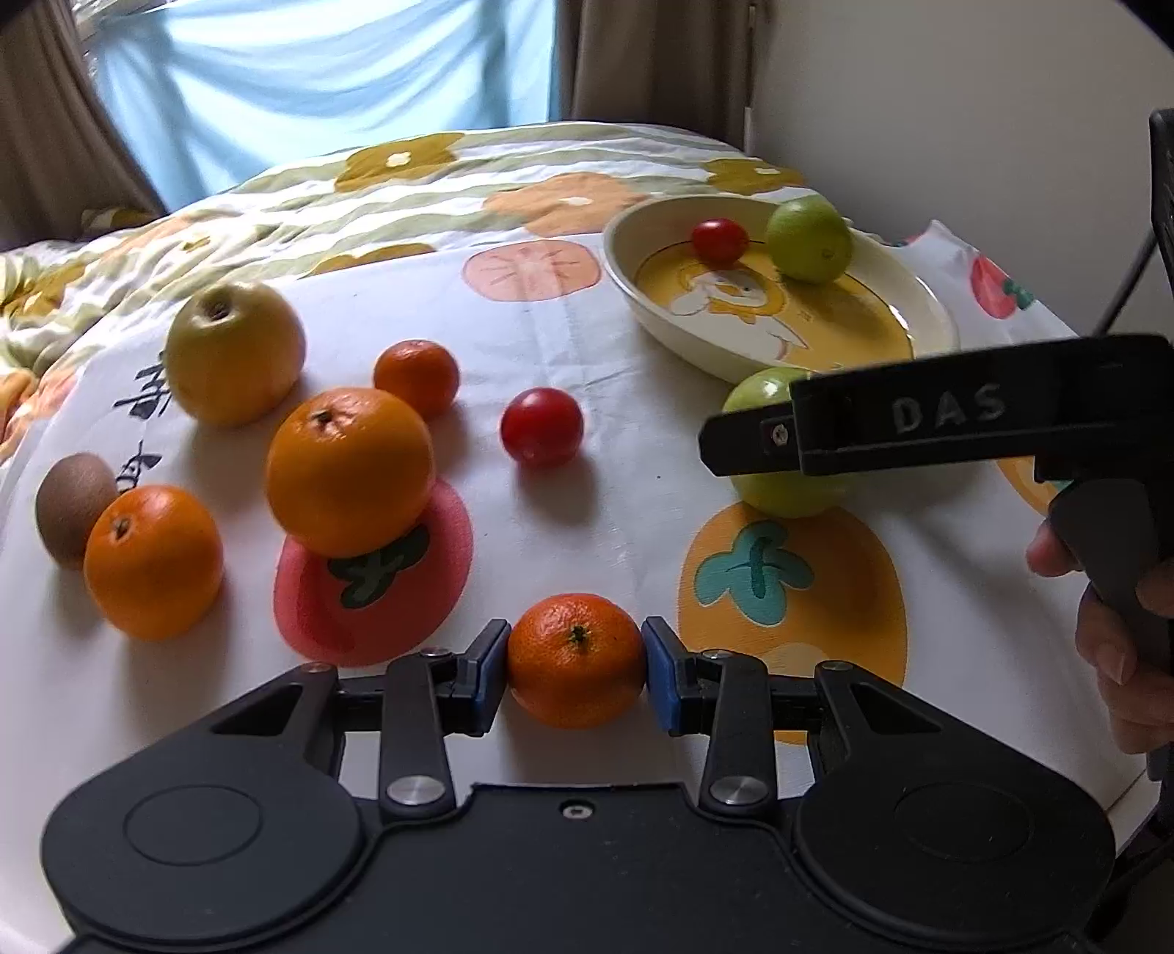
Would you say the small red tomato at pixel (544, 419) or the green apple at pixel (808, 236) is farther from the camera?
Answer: My answer is the green apple.
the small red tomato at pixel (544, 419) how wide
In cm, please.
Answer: Somewhere near 3 cm.
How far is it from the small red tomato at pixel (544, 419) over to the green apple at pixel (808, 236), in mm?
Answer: Estimated: 205 mm.
